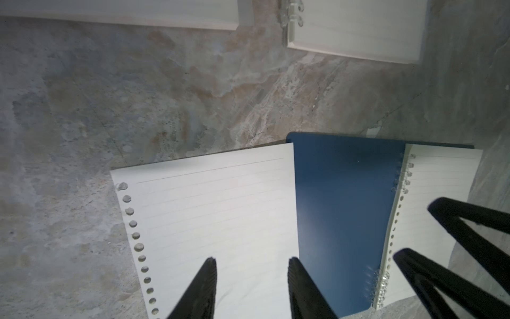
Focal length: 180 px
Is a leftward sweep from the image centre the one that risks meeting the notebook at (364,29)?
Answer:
no
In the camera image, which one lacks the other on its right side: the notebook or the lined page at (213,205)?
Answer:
the notebook
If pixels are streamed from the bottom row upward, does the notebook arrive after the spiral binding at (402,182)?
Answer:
yes
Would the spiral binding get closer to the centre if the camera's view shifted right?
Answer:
yes
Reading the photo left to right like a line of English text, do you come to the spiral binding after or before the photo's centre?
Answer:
after
